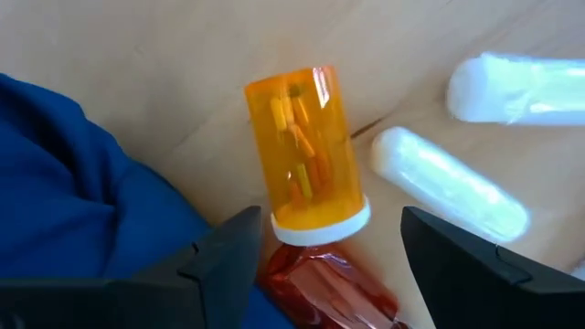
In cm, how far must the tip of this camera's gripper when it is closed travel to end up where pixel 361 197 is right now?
3.0

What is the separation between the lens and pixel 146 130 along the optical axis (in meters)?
0.144

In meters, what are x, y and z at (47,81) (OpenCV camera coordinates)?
(-0.115, -0.040, 0.136)

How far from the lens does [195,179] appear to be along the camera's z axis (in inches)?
5.96

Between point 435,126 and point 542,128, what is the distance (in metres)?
0.056

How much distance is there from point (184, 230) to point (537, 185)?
0.179m

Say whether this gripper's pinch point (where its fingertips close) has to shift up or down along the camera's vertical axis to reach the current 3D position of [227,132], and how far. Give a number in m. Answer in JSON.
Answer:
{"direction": "up", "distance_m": 0.036}

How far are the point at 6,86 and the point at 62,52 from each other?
0.221ft

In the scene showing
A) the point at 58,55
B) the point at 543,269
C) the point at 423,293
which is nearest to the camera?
the point at 543,269

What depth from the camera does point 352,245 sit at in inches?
6.45

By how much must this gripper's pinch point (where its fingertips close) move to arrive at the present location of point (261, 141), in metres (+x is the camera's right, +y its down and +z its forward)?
(-0.024, -0.030, 0.011)

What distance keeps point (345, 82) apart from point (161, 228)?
0.101 m

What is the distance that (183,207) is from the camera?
12.4cm

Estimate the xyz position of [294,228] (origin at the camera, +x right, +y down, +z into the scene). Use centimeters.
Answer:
(0.0, 2.5, 12.3)

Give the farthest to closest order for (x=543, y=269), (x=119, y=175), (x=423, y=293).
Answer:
(x=119, y=175)
(x=423, y=293)
(x=543, y=269)

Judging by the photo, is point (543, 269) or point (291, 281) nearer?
point (543, 269)

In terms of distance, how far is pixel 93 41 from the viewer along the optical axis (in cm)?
13.2

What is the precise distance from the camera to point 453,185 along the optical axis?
13.4cm

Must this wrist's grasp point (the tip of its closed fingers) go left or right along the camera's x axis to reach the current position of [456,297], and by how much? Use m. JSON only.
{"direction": "right", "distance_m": 0.029}

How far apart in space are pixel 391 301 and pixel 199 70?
0.152 meters

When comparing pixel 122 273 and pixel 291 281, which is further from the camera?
pixel 291 281

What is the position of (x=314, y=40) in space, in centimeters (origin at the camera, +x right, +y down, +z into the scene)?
(0.9, -5.8, 13.5)

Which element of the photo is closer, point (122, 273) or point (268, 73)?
point (122, 273)

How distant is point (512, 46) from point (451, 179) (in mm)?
70

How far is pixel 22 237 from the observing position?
7.9 cm

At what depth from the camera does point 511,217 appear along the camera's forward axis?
0.453 ft

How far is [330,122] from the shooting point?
11.9 centimetres
